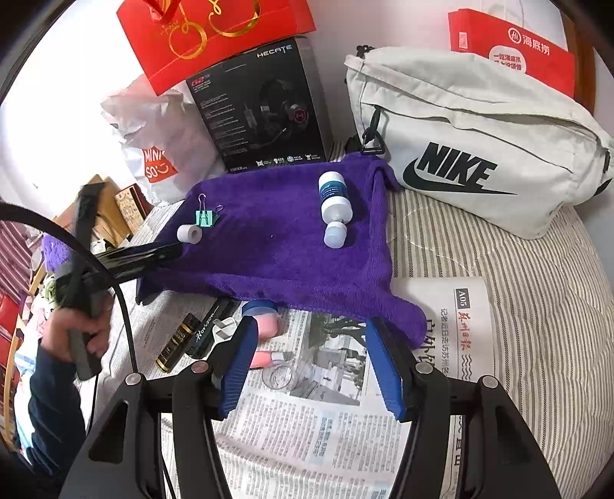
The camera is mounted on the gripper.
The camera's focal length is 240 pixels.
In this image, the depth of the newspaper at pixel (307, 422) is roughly 16.1cm.
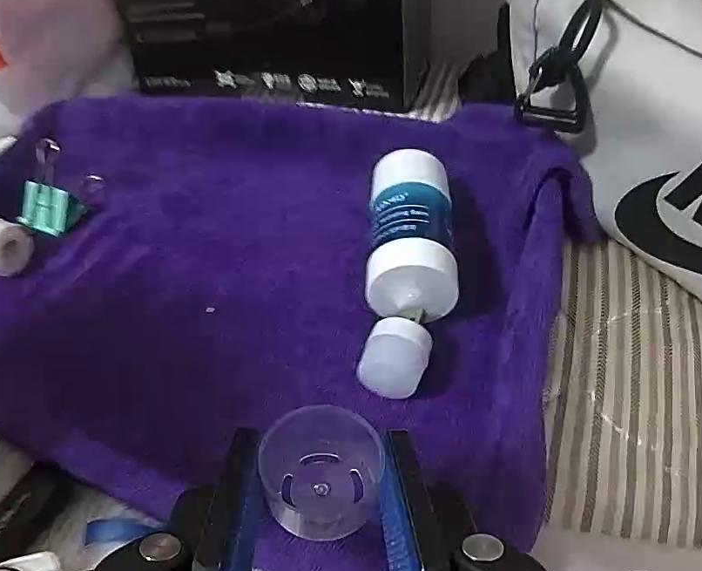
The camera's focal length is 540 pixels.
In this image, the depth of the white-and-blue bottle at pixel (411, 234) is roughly 20.4cm.
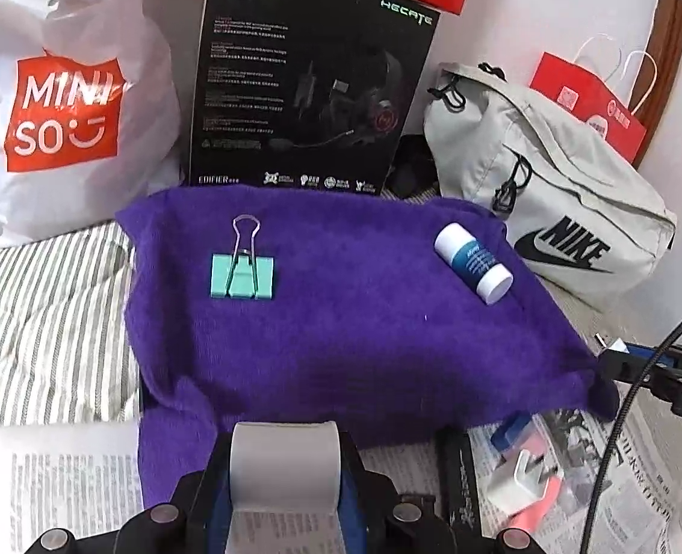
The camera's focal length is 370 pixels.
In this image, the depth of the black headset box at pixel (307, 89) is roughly 30.9cm.
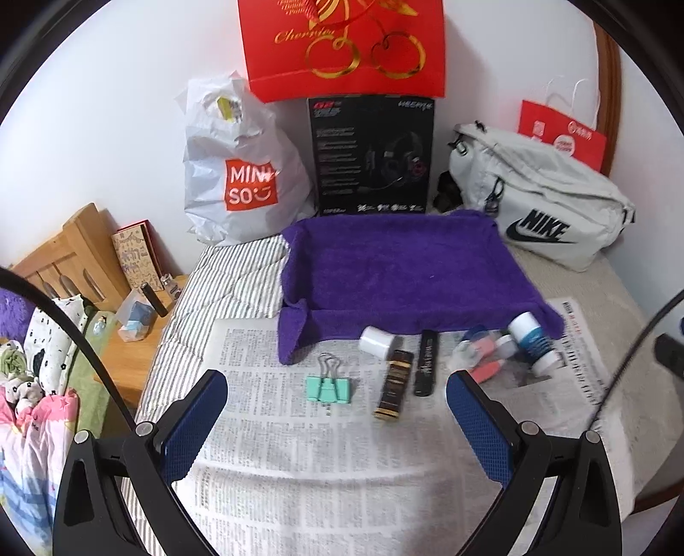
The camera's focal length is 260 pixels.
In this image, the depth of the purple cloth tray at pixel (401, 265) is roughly 37.5cm.
